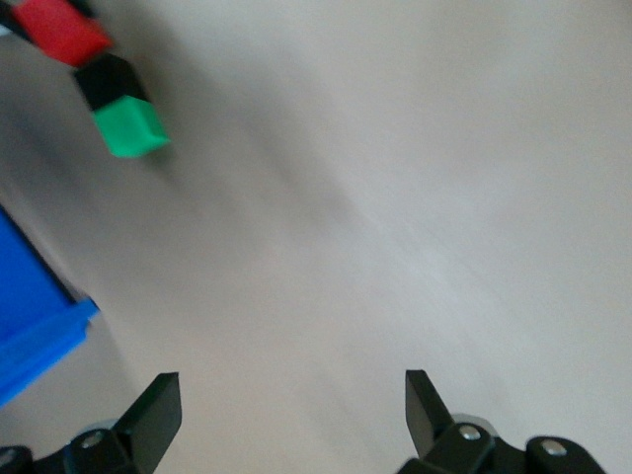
The green cube located at (128,122) sits 27.5 centimeters from the camera.
To fit around the green cube located at (128,122), the fingers should spread 4.5 centimeters.
The red cube located at (69,37) has a depth from the camera of 25.5 centimeters.
